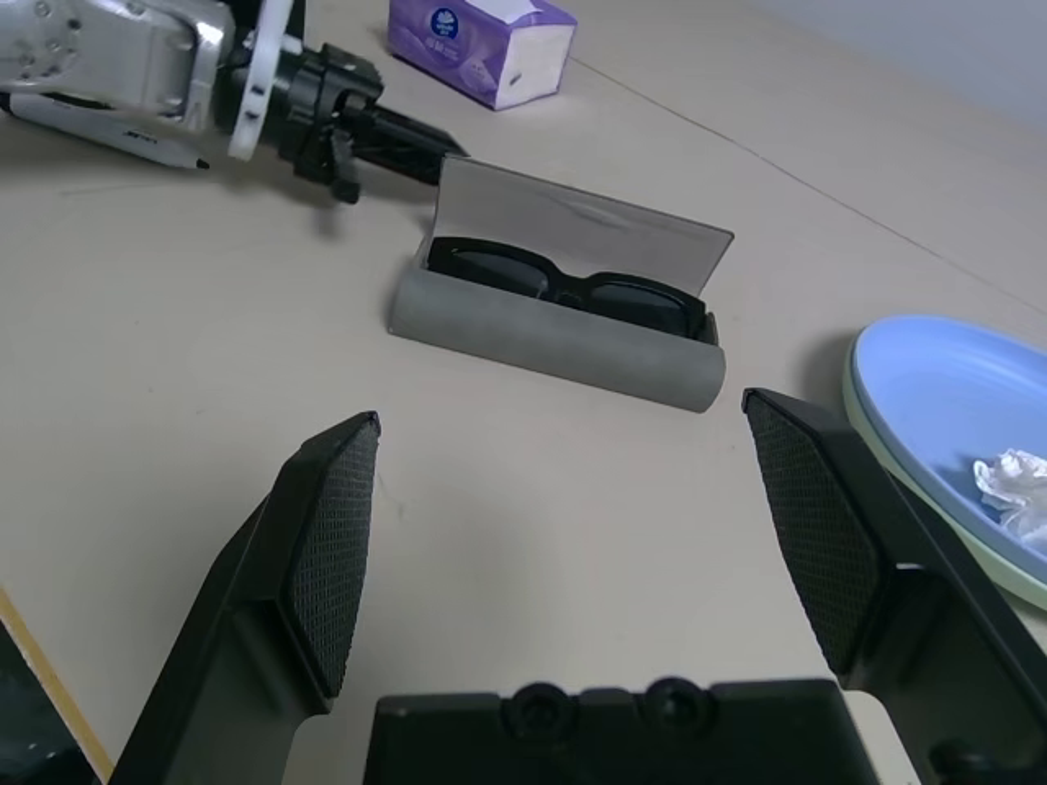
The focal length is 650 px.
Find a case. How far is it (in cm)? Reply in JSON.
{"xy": [557, 337], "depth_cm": 29.2}
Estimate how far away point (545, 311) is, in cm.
29.8
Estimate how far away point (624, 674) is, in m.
0.217
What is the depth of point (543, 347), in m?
0.293
